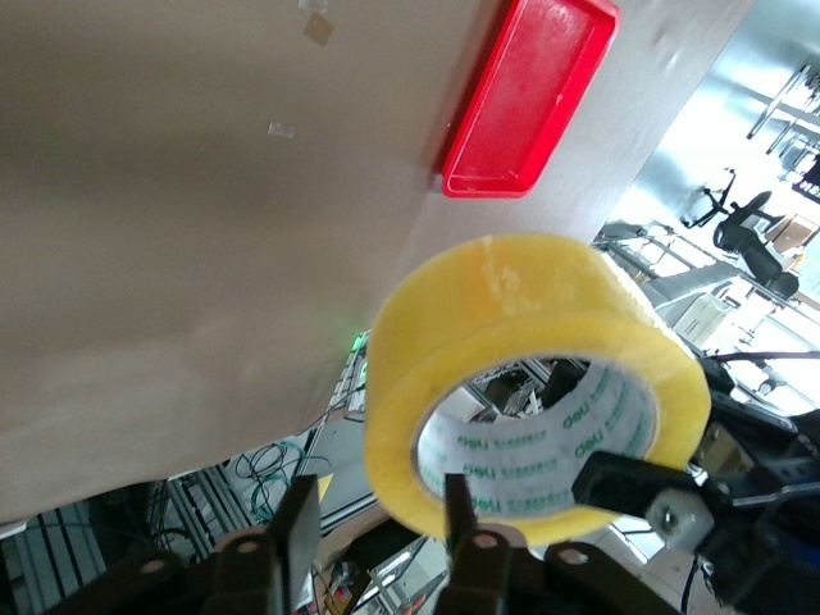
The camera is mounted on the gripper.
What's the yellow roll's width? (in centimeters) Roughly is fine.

14 cm.

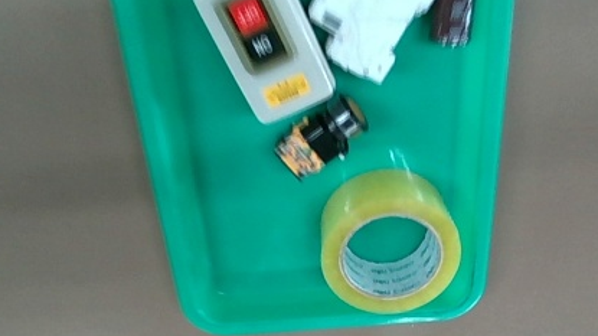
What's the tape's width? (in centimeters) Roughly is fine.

11 cm.

